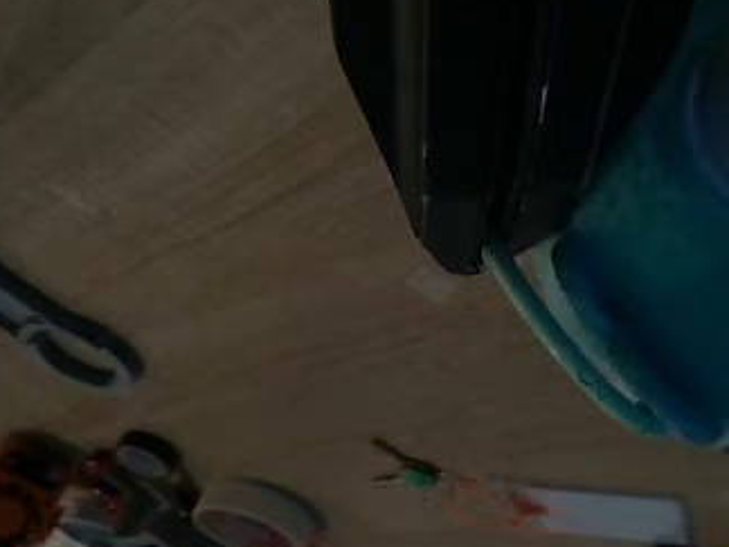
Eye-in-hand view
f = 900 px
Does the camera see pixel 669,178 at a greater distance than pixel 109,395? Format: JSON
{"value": false}
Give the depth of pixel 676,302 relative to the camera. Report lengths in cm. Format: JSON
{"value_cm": 10.4}
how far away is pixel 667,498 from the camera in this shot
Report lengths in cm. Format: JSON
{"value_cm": 46.6}
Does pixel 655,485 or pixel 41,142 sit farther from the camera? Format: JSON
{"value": "pixel 655,485"}
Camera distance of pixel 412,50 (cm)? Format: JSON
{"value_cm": 7.4}
